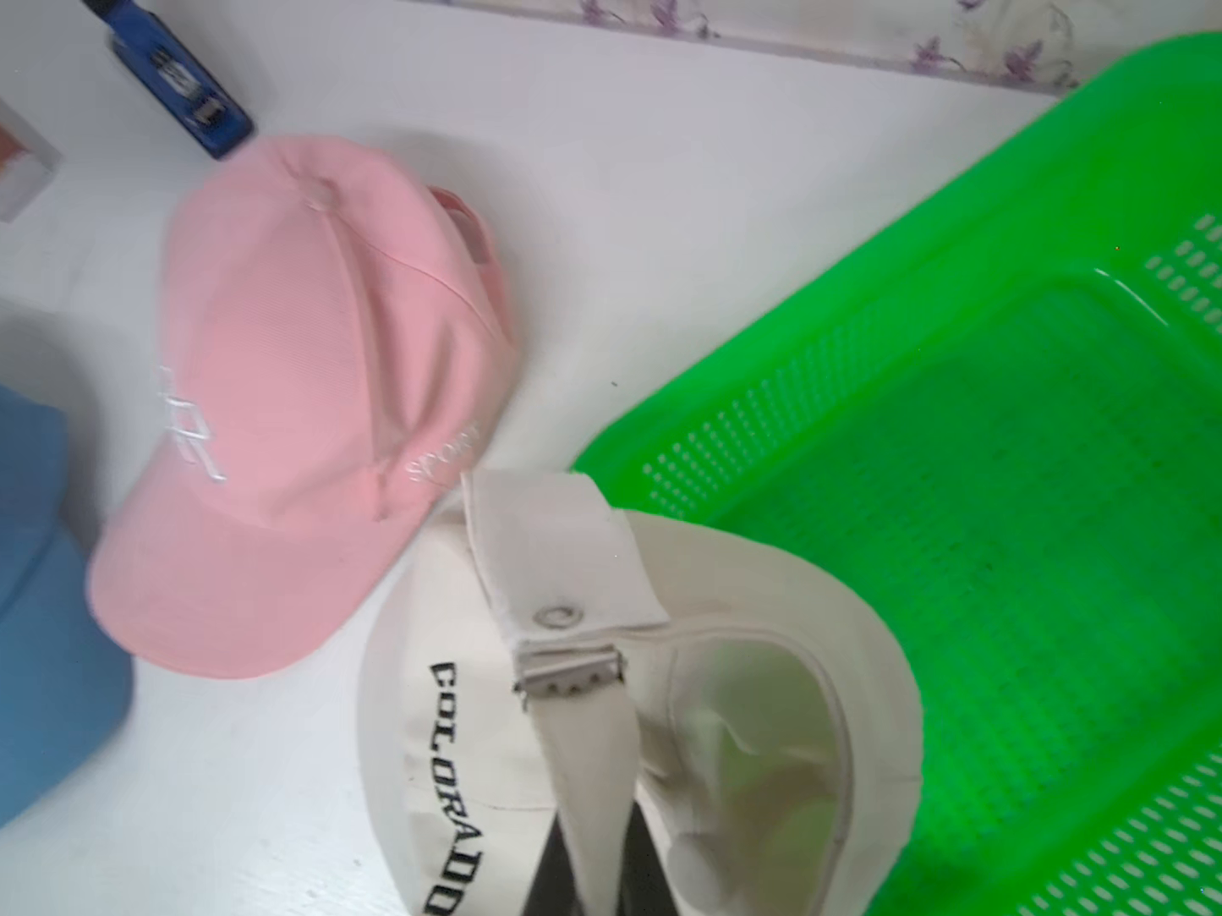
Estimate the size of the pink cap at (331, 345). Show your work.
Physical span ≈ 25.1 cm
Endpoints: (254, 675), (377, 152)
Span in the image = √((377 - 254)² + (675 - 152)²) = 537 px
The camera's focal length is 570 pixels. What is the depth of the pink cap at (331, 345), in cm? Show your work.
Distance = focal length · physical span / span in the image = 570 · 25.1 / 537 = 26.6 cm
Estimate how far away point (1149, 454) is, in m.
0.286
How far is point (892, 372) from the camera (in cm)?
29.9
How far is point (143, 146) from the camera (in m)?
0.405
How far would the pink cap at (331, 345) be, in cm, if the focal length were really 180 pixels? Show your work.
Distance = focal length · physical span / span in the image = 180 · 25.1 / 537 = 8.4 cm
